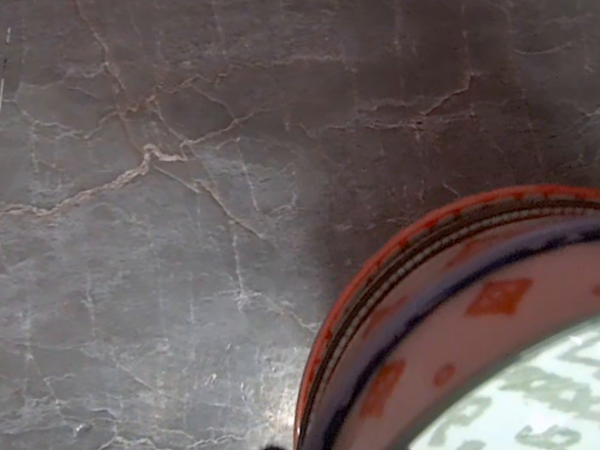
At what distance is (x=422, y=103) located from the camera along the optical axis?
190mm

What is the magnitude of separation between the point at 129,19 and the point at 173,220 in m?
0.06

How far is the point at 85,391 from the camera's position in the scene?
217 millimetres

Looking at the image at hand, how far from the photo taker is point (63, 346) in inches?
8.46

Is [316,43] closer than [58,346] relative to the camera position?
Yes

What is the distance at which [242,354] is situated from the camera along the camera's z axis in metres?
0.21

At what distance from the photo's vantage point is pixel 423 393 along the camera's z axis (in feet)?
0.29

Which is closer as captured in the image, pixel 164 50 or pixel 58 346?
pixel 164 50

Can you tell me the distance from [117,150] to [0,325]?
0.07 metres

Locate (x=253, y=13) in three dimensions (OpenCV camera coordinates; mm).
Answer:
(-15, -64, 189)

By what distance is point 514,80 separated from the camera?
0.19 m

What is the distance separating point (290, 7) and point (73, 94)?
0.246 feet

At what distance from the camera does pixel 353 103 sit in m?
0.19

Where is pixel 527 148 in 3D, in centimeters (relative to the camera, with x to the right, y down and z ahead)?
(7.3, -2.4, 19.0)

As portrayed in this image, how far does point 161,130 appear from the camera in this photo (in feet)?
0.65

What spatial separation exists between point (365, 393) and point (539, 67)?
128 mm

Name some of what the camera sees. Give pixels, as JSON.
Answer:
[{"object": "red-and-blue bowl", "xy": [450, 308]}]
